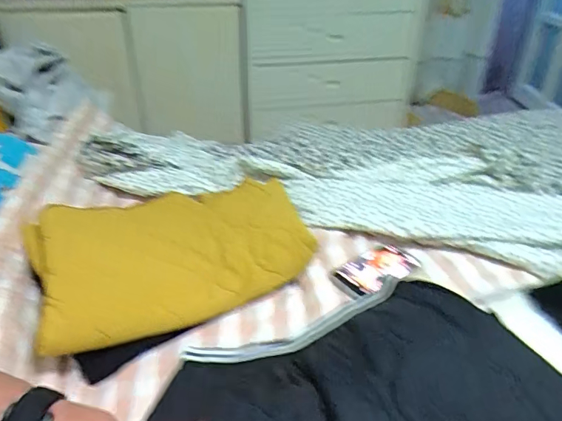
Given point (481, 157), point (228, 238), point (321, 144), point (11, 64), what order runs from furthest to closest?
point (11, 64) → point (321, 144) → point (481, 157) → point (228, 238)

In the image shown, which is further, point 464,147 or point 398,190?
point 464,147

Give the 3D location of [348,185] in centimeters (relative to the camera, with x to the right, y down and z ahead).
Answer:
(14.0, -5.1, 90.8)

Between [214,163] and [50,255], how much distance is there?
0.418 meters

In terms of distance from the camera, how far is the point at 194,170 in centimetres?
98.7

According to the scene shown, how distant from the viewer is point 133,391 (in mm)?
591

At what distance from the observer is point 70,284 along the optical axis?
608mm

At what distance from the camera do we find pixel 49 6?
238.4cm

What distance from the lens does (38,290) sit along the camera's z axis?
0.686 metres

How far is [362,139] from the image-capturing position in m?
1.229

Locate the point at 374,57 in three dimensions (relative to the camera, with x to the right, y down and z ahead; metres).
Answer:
(0.467, -0.766, 2.191)

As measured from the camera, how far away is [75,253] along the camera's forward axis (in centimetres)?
64.6

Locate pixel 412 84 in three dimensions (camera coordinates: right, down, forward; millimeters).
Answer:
(781, -750, 2609)

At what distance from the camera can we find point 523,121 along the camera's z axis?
135.3 cm

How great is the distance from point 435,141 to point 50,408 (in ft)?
3.780

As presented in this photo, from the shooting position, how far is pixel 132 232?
2.421 feet

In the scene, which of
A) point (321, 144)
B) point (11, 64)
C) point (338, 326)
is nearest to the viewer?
point (338, 326)

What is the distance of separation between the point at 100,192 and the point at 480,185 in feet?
2.752

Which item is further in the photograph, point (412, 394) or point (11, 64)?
point (11, 64)

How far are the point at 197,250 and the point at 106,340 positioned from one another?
194 mm

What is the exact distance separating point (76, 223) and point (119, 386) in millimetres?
273

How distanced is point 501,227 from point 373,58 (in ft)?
5.235

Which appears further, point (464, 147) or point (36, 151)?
point (464, 147)
